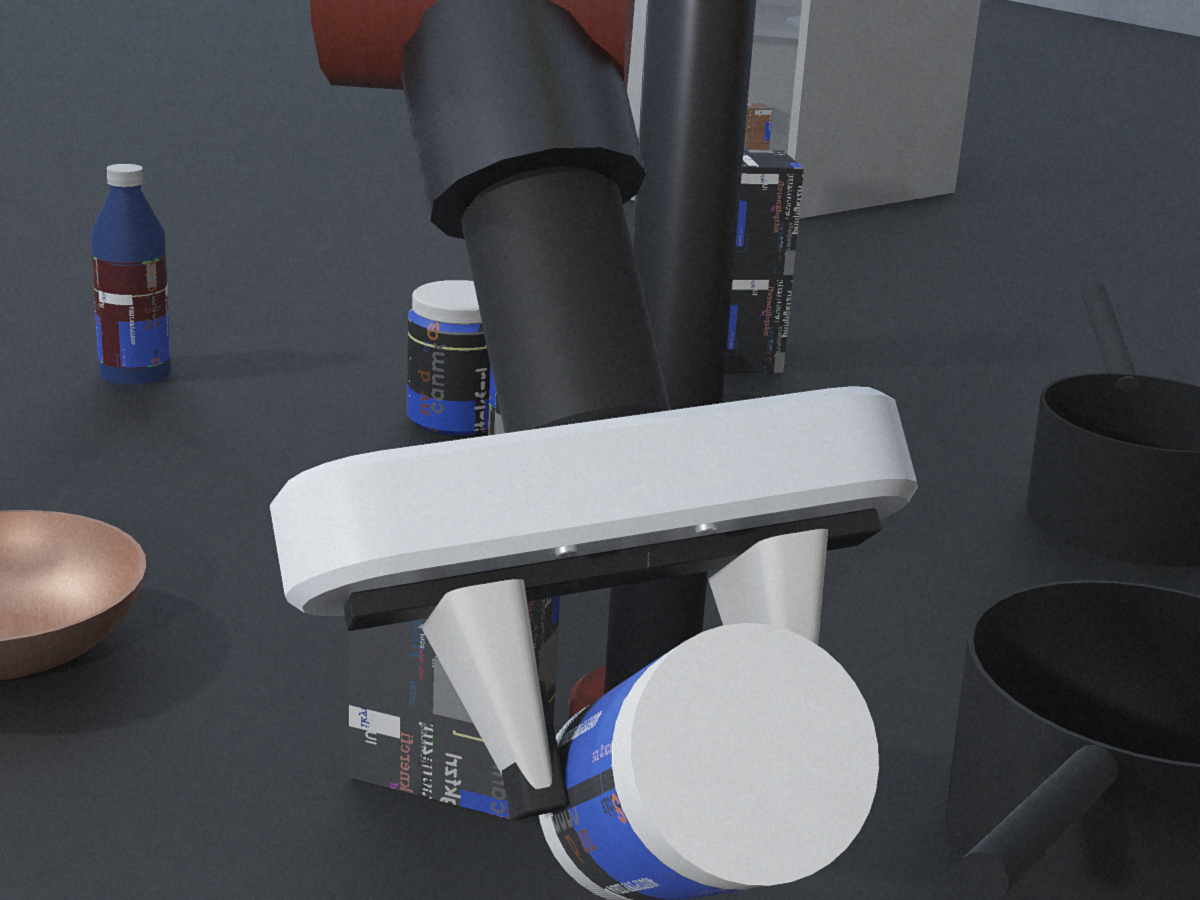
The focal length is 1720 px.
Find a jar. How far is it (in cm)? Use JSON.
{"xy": [447, 360], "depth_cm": 143.5}
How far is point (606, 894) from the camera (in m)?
0.404
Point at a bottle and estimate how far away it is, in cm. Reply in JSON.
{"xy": [715, 770], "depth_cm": 33.4}
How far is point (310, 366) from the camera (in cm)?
160.4
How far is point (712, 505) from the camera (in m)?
0.393
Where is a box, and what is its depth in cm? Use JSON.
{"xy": [764, 262], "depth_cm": 161.2}
